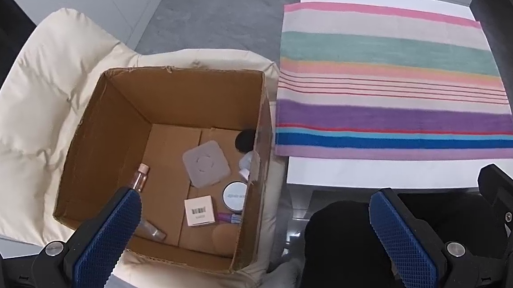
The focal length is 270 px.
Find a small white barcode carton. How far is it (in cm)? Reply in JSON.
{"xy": [200, 211], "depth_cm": 46.7}
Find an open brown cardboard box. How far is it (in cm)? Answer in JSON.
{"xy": [167, 150], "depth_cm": 58.7}
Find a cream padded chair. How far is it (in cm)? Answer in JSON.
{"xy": [34, 87], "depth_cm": 43.9}
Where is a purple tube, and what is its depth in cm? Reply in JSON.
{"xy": [229, 217], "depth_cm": 48.7}
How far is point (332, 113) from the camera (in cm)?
53.1
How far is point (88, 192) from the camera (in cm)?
41.5
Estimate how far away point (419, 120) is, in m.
0.49
